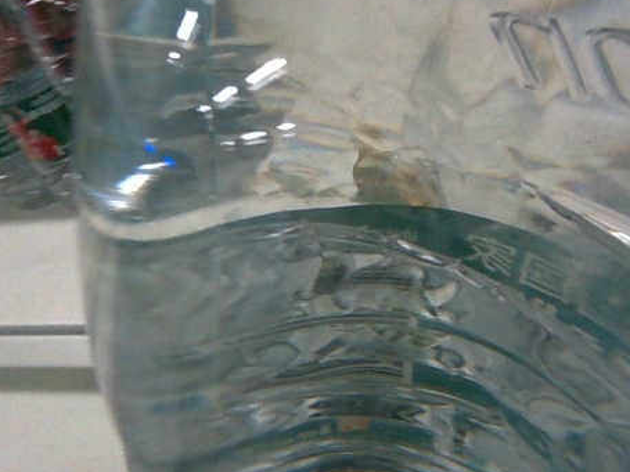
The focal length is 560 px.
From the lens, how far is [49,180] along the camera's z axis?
0.46 meters

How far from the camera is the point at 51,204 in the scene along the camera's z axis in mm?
498

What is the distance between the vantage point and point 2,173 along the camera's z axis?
46.7 centimetres

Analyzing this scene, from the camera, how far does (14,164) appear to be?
1.517 ft

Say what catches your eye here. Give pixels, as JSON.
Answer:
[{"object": "clear ribbed water bottle", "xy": [431, 285]}]

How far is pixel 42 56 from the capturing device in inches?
14.54

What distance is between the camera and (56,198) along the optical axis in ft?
1.63

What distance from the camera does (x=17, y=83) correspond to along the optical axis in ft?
1.27

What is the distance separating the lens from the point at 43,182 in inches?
18.91
